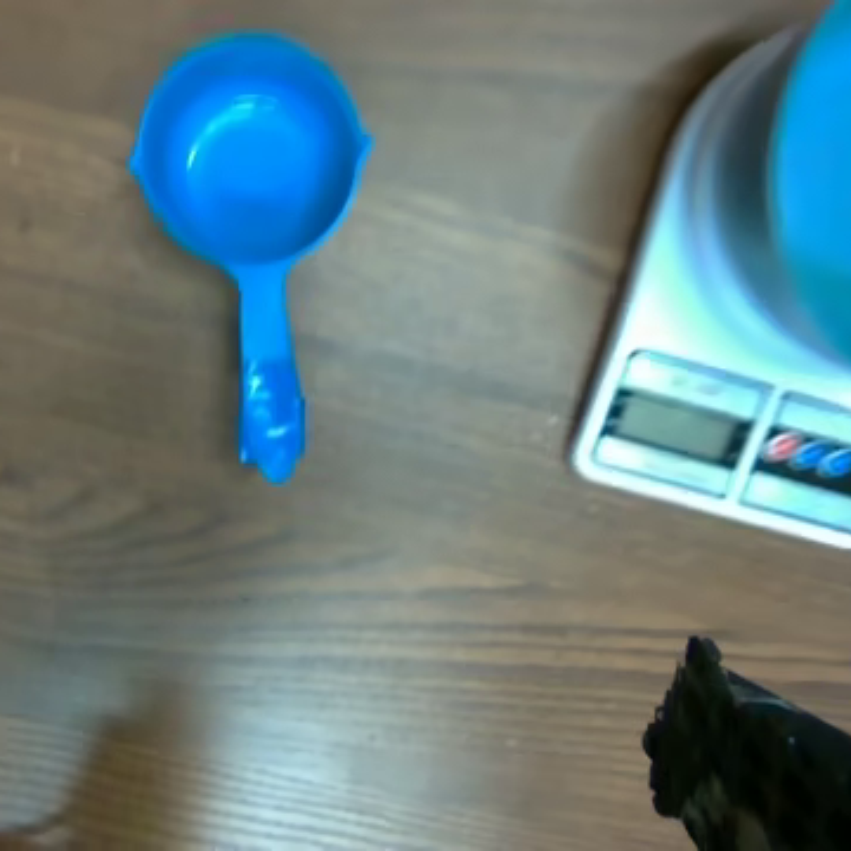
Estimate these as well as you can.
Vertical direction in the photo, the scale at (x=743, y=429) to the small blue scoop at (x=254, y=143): up.
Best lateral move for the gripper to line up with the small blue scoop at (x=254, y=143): left.
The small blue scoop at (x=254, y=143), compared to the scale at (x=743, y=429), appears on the left side in the image.
